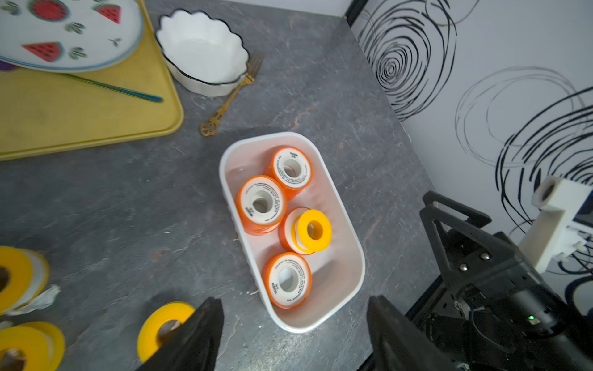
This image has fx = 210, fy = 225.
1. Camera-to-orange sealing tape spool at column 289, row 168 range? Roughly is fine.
33 cm.
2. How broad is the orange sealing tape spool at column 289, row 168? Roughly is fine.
7 cm.
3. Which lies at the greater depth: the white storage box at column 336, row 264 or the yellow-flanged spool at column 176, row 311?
The white storage box.
